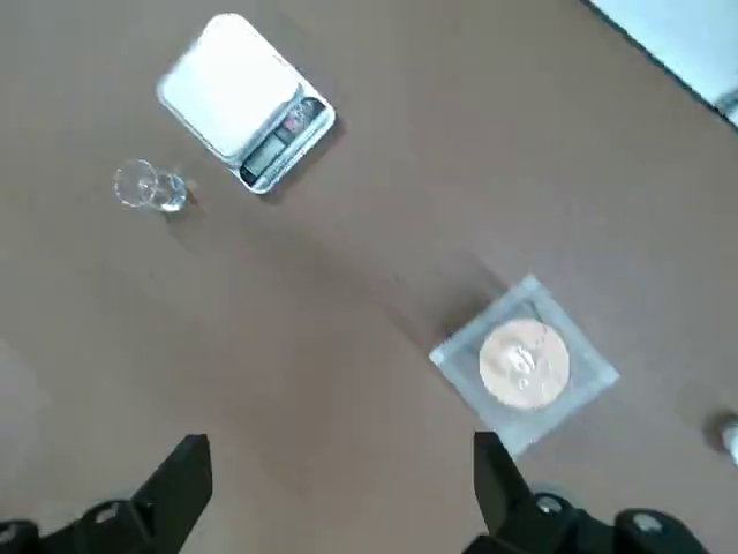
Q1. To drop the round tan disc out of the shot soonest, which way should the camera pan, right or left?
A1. Left

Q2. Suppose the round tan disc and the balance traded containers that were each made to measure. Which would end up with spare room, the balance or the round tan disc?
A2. The round tan disc

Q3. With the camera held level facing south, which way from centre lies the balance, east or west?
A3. East

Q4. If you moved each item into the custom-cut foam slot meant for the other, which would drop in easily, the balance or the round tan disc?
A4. The round tan disc

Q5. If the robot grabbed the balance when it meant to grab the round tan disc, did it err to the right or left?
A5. Left

